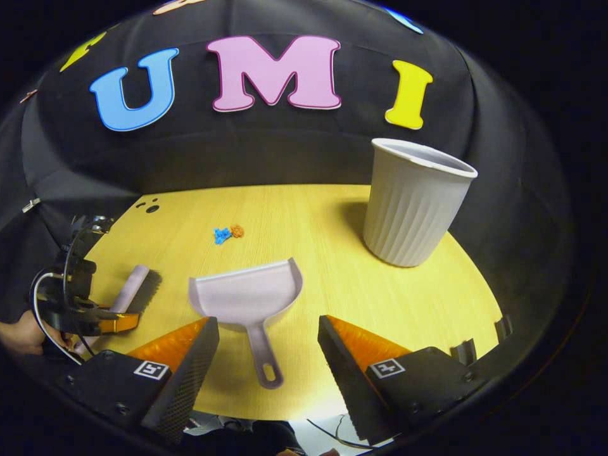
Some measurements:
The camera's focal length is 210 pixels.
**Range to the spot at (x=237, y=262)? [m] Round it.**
The spot at (x=237, y=262) sits about 0.39 meters away.

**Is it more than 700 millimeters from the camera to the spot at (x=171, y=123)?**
No.

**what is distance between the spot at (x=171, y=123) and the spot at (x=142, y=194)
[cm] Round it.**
Just about 37 centimeters.

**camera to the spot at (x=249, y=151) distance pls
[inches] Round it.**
Its depth is about 22 inches.

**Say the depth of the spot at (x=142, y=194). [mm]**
Close to 603 millimeters.

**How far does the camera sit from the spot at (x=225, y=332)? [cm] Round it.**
It's about 26 centimeters away.

